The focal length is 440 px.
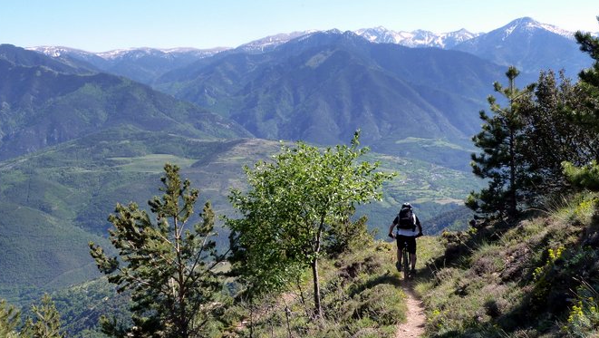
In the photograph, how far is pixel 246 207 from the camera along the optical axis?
1596cm

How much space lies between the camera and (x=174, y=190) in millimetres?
16769

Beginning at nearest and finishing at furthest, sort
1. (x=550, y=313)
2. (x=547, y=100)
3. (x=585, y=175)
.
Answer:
(x=550, y=313) → (x=585, y=175) → (x=547, y=100)

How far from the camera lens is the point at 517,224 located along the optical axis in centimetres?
1793

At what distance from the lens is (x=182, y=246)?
56.6 ft

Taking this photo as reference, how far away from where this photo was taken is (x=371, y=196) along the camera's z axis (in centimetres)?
1642

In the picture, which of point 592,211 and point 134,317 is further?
point 134,317

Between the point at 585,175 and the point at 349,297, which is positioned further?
the point at 349,297

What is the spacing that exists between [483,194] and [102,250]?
67.5 ft

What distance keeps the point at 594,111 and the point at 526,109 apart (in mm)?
11769

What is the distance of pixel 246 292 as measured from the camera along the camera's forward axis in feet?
57.2

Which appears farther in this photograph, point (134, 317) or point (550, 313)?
point (134, 317)

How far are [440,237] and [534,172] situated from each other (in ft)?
25.7

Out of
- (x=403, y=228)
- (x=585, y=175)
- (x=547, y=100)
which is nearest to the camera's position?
(x=585, y=175)

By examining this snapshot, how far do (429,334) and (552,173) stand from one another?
49.0ft

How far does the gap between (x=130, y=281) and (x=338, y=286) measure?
27.0 feet

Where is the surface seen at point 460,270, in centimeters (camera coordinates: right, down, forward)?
(577, 364, 1593)

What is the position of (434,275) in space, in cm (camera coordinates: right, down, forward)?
(516, 410, 1702)

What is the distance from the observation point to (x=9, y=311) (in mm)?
19090

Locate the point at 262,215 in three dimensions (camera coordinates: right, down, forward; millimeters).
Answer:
(-1332, 1647, 15699)

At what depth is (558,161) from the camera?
21.1 m

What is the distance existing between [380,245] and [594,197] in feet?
57.0

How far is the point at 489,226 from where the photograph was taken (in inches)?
868
